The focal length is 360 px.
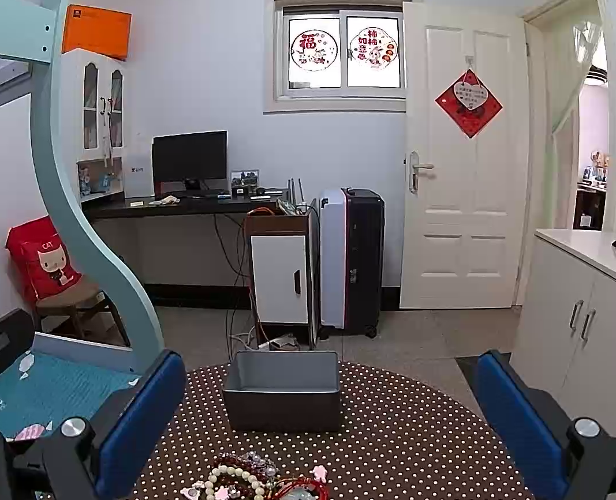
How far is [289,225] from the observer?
5.571ft

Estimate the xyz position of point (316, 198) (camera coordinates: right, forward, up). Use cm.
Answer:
(5.0, 223.2, 32.7)

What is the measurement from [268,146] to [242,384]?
1.932 m

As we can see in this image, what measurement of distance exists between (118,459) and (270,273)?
171.8 centimetres

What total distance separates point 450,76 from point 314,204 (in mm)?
1172

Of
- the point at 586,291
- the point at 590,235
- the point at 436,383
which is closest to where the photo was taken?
the point at 586,291

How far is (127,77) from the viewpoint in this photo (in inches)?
84.17

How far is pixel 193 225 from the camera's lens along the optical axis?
241.6 cm

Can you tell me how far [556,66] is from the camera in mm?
1669

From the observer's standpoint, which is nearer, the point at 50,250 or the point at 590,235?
the point at 590,235

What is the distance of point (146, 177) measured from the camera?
2256mm

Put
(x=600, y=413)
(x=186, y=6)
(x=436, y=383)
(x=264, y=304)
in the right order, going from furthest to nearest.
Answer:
(x=186, y=6), (x=264, y=304), (x=436, y=383), (x=600, y=413)

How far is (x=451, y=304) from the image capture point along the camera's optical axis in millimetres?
2280

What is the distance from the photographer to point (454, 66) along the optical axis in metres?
1.872

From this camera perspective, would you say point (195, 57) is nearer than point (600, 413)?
No

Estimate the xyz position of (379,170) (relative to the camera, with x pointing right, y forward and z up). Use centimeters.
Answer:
(44.7, 220.1, 50.7)

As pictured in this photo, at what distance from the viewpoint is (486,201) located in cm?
207.1

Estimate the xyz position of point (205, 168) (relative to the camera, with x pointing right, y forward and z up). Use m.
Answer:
(-0.659, 2.190, 0.524)

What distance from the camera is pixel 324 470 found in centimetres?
34.6

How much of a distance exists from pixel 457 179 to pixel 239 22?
1.775 metres

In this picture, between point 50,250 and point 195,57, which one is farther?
point 195,57

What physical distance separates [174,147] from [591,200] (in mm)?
5715

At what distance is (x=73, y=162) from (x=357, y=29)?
2017mm
